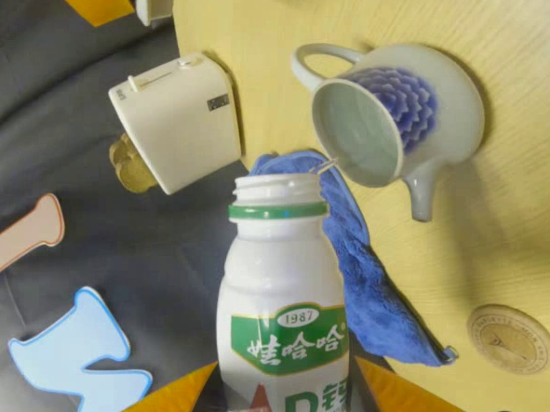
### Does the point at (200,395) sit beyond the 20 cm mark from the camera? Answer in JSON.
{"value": false}

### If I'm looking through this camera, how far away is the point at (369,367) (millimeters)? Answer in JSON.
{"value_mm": 114}

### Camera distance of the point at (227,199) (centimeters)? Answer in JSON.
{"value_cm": 61.2}

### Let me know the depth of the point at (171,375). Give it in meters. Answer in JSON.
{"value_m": 0.420}

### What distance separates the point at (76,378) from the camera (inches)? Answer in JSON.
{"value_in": 15.2}

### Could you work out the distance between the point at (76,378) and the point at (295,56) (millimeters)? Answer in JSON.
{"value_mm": 649}

